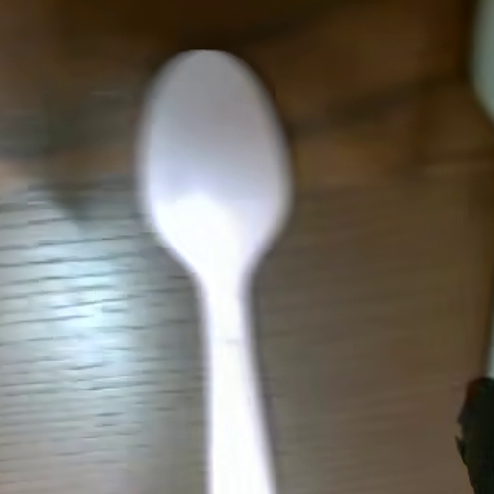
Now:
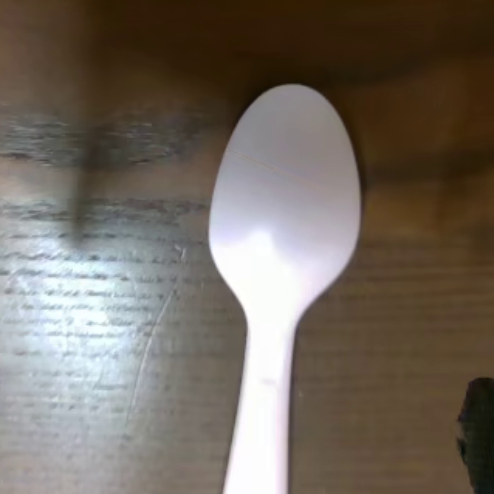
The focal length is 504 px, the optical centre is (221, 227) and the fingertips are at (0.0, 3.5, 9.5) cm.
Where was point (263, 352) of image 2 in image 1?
[222, 314]
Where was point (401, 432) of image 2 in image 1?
[368, 377]
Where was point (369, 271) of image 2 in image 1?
[308, 223]
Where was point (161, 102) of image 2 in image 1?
[96, 84]
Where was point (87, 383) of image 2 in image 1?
[62, 366]
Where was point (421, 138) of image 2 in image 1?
[334, 86]
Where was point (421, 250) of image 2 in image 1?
[352, 195]
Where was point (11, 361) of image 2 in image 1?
out of view
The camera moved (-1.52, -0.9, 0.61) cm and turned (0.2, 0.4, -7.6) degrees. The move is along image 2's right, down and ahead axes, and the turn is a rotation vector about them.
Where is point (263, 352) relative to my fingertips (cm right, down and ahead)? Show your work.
Same point in image 1: (222, 314)
Lens distortion: small
With the camera's turn undone = (222, 314) rotated by (-0.2, -0.4, 7.6) degrees = (207, 315)
Parallax in x = 207 - 263 = -56 px
Pixels from centre = 207 - 221 = -14 px
Depth = (focal length * move right - pixels from centre * move ahead) / parallax = (504 * (-1.52) - (-14) * 0.61) / (-56) = (-766.08 - (-8.54)) / (-56) = -757.54 / (-56) = 13.5 cm
Right of the camera = (x - centre x) * depth / focal length = (263 - 221) * 13.5 / 504 = 1.1 cm
Down from the camera = (y - centre y) * depth / focal length = (352 - 227) * 13.5 / 504 = 3.3 cm
From the fingertips = (right, down, depth) - fingertips = (1.1, 3.3, 13.5) - (0.0, 3.5, 9.5) = (1.1, -0.2, 4.0) cm
Would the fingertips close on that exact spot? no
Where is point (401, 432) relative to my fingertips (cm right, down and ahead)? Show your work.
Same point in image 1: (368, 377)
Lens distortion: small
With the camera's turn undone = (368, 377) rotated by (-0.2, -0.4, 7.6) degrees = (343, 397)
Parallax in x = 343 - 401 = -58 px
Pixels from centre = 343 - 221 = 122 px
Depth = (focal length * move right - pixels from centre * move ahead) / parallax = (504 * (-1.52) - 122 * 0.61) / (-58) = (-766.08 - 74.42) / (-58) = -840.5 / (-58) = 14.5 cm
Right of the camera = (x - centre x) * depth / focal length = (401 - 221) * 14.5 / 504 = 5.2 cm
Down from the camera = (y - centre y) * depth / focal length = (432 - 227) * 14.5 / 504 = 5.9 cm
From the fingertips = (right, down, depth) - fingertips = (5.2, 5.9, 14.5) - (0.0, 3.5, 9.5) = (5.2, 2.4, 5.0) cm
Would the fingertips close on that exact spot? no
